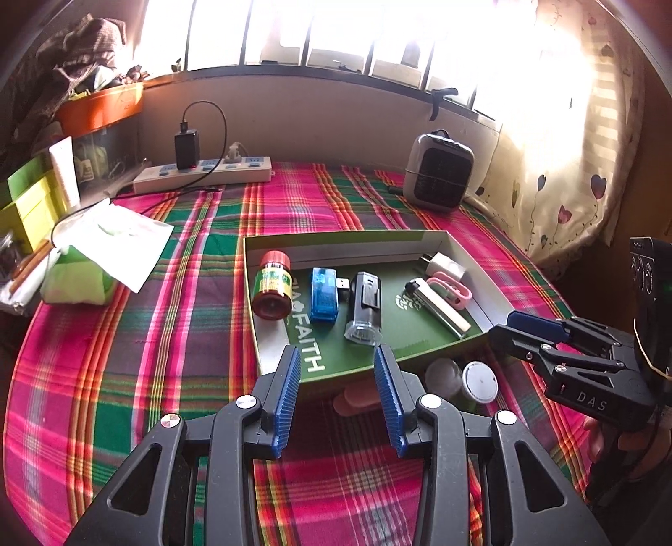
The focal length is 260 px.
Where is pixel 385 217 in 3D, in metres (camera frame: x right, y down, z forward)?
(0.076, -0.103, 0.378)

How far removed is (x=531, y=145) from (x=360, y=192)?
19.57 inches

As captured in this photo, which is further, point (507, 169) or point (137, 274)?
point (507, 169)

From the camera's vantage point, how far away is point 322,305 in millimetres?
208

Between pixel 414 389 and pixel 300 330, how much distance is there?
0.427 feet

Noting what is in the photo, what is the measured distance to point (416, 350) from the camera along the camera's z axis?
208mm

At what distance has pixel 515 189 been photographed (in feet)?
1.721

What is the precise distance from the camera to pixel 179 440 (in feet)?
0.186

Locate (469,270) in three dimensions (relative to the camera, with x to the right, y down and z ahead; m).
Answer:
(0.158, -0.018, 0.275)

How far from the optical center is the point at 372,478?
13.0 centimetres

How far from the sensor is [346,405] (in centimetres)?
15.8

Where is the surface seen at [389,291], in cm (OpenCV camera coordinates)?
(5.5, 0.6, 25.6)

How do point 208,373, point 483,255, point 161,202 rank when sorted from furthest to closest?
point 483,255 → point 161,202 → point 208,373

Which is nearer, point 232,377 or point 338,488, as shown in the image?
point 338,488

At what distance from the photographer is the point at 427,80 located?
0.440 meters

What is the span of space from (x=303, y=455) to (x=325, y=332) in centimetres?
9.9

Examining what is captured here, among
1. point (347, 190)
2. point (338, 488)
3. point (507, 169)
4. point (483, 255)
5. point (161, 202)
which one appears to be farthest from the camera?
point (507, 169)

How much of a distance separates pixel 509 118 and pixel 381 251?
56.5 centimetres

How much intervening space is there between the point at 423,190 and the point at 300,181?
0.722ft

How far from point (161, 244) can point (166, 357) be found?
5.84 inches

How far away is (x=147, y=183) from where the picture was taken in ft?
1.091

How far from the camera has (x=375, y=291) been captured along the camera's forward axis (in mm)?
223

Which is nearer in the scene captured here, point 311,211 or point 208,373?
point 208,373
